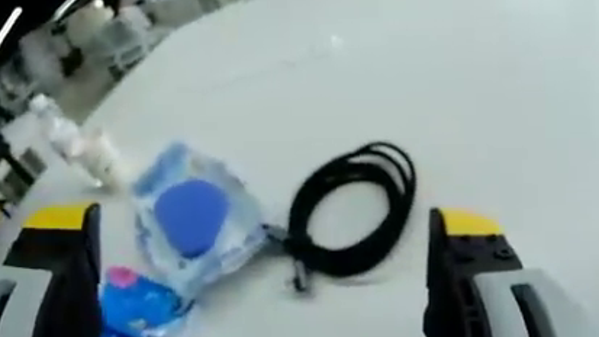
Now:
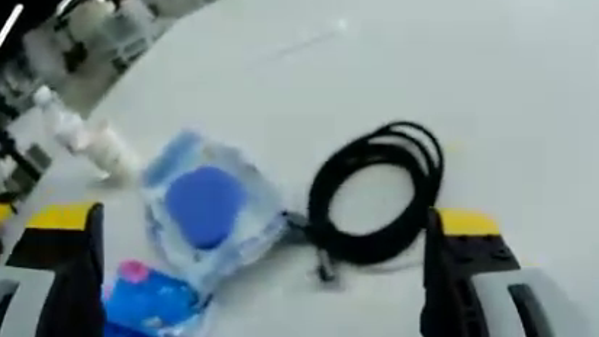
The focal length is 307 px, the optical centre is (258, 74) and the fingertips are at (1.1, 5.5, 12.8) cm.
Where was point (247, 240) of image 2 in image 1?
[229, 250]
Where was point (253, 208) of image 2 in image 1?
[236, 220]
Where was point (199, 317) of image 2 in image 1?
[181, 320]
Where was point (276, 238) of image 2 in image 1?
[256, 250]
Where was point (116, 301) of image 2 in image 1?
[108, 303]
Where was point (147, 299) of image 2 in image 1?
[133, 303]
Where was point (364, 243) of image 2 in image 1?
[339, 256]
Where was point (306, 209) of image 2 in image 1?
[287, 223]
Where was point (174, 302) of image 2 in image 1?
[159, 307]
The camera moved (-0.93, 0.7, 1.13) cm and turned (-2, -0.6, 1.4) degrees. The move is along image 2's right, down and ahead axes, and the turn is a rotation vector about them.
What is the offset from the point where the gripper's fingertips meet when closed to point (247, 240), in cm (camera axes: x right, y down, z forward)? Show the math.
Match in image 1: (229, 250)
Lens distortion: too large to triangulate
Estimated depth ≈ 21.5 cm
Right of the camera ≈ -0.9 cm
Down from the camera ≈ 12.9 cm
Offset = (right, down, depth) − fingertips = (-0.9, 12.9, 21.5) − (1.1, 5.5, 12.8) = (-2.0, 7.4, 8.7) cm
Would the fingertips close on that exact spot? no
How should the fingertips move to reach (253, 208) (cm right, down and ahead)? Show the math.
Match in image 1: (236, 220)
Lens distortion: too large to triangulate
Estimated depth ≈ 24.7 cm
Right of the camera ≈ -0.5 cm
Down from the camera ≈ 11.5 cm
Offset = (right, down, depth) − fingertips = (-0.5, 11.5, 24.7) − (1.1, 5.5, 12.8) = (-1.6, 6.0, 11.9) cm
Would the fingertips close on that exact spot? no
